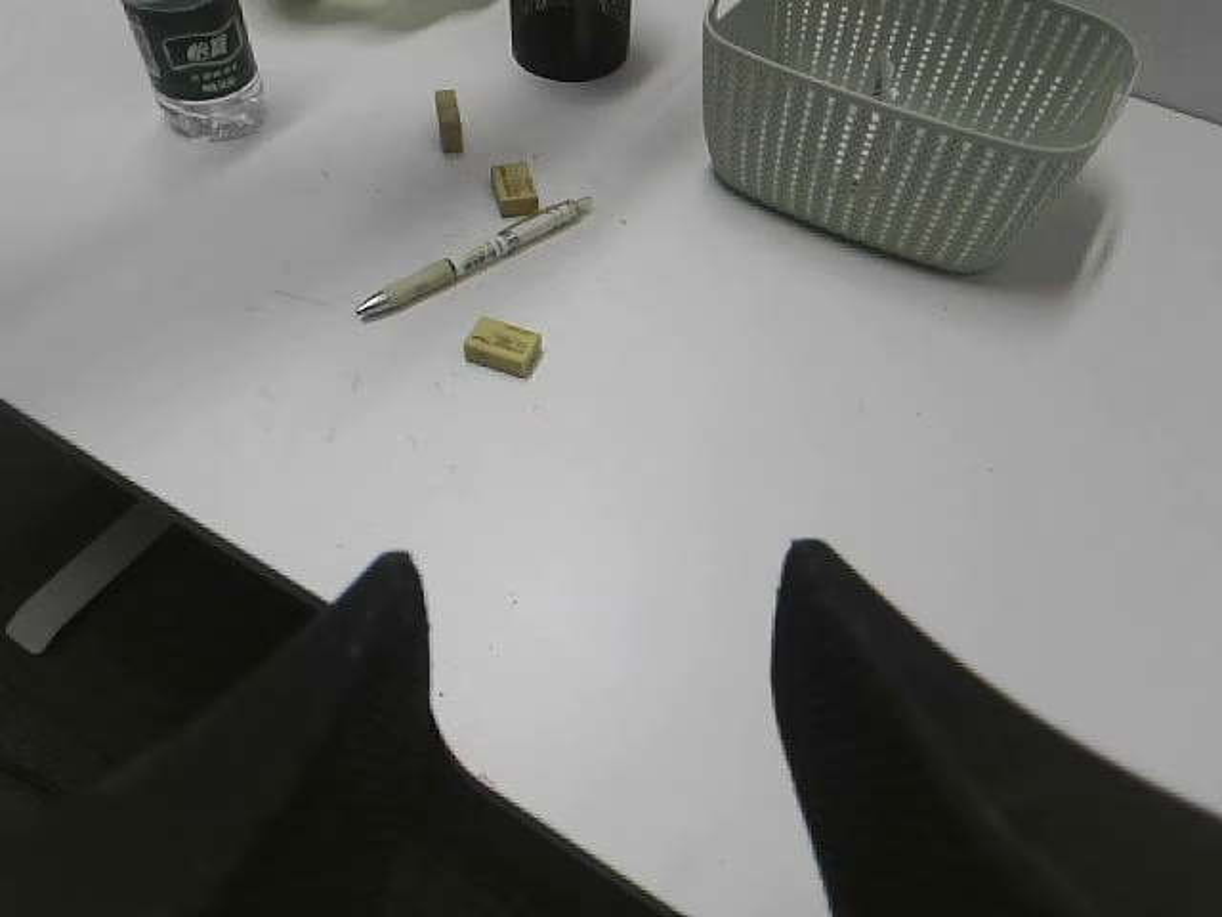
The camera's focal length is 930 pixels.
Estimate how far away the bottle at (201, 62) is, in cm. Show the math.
True size ≈ 5.5 cm
Edges: (151, 77), (250, 49)
Size in the image = sqrt((250 - 151)^2 + (77 - 49)^2) = 103 px
Depth = focal length * true size / size in the image = 930 * 5.5 / 103 = 49.7 cm
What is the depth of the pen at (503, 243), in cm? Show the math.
True size ≈ 14.3 cm
Edges: (357, 314), (590, 202)
Size in the image = sqrt((590 - 357)^2 + (314 - 202)^2) = 259 px
Depth = focal length * true size / size in the image = 930 * 14.3 / 259 = 51.3 cm
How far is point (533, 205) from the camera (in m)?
0.516
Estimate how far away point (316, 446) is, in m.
0.415
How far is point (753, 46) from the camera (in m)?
0.548
